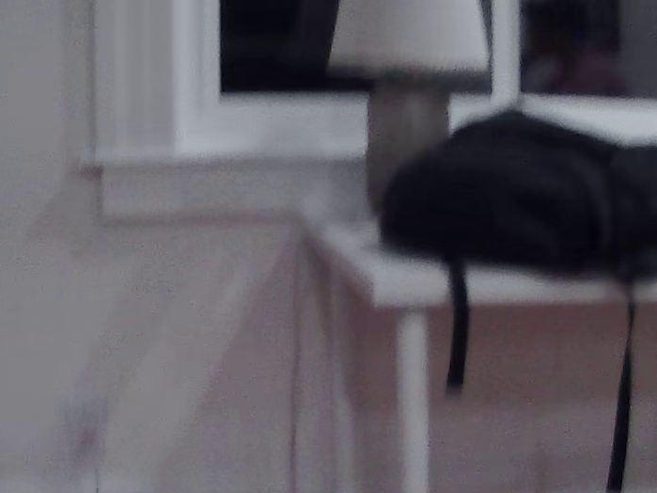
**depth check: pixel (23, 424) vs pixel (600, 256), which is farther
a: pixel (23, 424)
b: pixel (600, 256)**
a

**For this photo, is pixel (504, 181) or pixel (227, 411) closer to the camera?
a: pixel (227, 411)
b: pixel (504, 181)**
b

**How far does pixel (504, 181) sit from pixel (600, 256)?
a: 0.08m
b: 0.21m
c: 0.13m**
c

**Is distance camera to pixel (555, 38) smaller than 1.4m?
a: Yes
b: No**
b

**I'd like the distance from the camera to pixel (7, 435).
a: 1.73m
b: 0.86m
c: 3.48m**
a

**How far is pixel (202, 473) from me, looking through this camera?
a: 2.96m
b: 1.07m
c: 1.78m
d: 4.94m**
c

